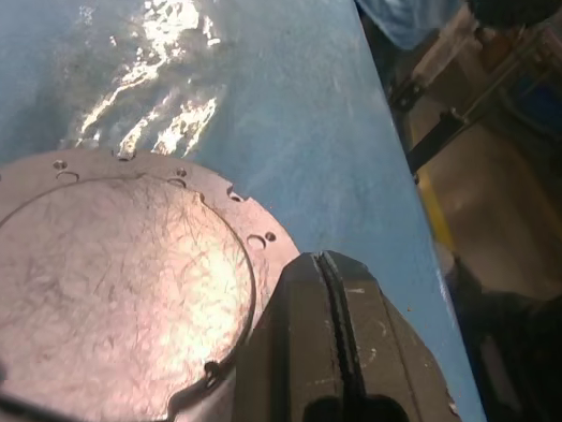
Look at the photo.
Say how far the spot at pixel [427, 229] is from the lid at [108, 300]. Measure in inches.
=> approximately 7.9 in
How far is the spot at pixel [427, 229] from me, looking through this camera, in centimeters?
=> approximately 24.2 cm
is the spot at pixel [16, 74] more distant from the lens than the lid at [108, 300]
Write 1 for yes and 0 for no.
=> 1
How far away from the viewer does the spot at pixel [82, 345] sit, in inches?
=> approximately 2.9 in
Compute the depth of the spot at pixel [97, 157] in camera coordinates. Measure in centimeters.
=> approximately 11.4 cm
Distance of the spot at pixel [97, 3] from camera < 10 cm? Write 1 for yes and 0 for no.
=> 0
